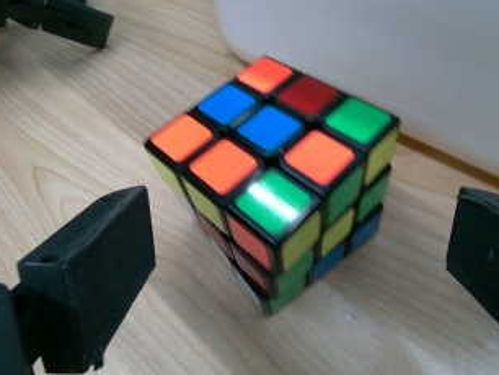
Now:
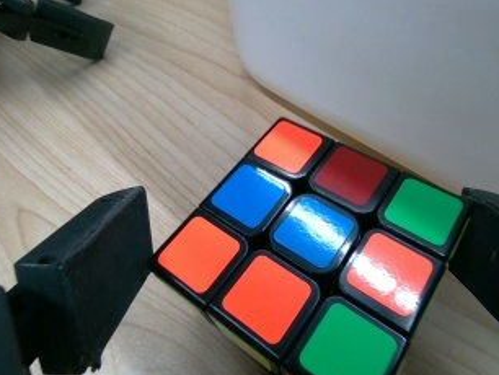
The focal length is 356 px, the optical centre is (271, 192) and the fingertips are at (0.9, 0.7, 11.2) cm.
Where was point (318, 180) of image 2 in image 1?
[282, 97]
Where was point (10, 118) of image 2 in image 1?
[25, 98]
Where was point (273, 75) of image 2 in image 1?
[249, 46]
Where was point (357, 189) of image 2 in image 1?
[311, 104]
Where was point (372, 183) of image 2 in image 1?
[323, 101]
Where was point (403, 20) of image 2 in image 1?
out of view
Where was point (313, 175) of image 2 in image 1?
[279, 93]
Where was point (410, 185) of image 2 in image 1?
[353, 104]
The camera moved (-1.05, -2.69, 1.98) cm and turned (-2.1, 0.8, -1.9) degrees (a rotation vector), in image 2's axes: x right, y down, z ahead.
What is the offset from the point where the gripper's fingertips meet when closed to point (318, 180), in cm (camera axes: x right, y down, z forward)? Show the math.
In image 1: (282, 97)
Lens distortion: small
Without the rotation = (282, 97) rotated by (2.1, -0.8, 1.9) degrees = (281, 83)
Disparity in y = 83 - 180 = -97 px
Pixels from centre = 83 - 192 = -109 px
Depth = (focal length × move down - pixels from centre × move ahead) / disparity = (356 × (-2.69) - (-109) × 1.98) / (-97) = (-957.64 - (-215.82)) / (-97) = -741.82 / (-97) = 7.6 cm
Right of the camera = (x - centre x) × depth / focal length = (318 - 271) × 7.6 / 356 = 1.0 cm
Down from the camera = (y - centre y) × depth / focal length = (180 - 192) × 7.6 / 356 = -0.3 cm
Offset = (right, down, depth) - fingertips = (1.0, -0.3, 7.6) - (0.9, 0.7, 11.2) = (0.1, -1.0, -3.6) cm
Would the fingertips close on that exact spot? no
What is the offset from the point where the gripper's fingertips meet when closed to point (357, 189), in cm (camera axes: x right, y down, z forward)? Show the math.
In image 1: (311, 104)
Lens distortion: small
Without the rotation = (311, 104) rotated by (2.1, -0.8, 1.9) degrees = (309, 91)
Disparity in y = 91 - 189 = -98 px
Pixels from centre = 91 - 192 = -101 px
Depth = (focal length × move down - pixels from centre × move ahead) / disparity = (356 × (-2.69) - (-101) × 1.98) / (-98) = (-957.64 - (-199.98)) / (-98) = -757.66 / (-98) = 7.7 cm
Right of the camera = (x - centre x) × depth / focal length = (357 - 271) × 7.7 / 356 = 1.9 cm
Down from the camera = (y - centre y) × depth / focal length = (189 - 192) × 7.7 / 356 = -0.1 cm
Offset = (right, down, depth) - fingertips = (1.9, -0.1, 7.7) - (0.9, 0.7, 11.2) = (1.0, -0.8, -3.5) cm
Would the fingertips close on that exact spot? maybe
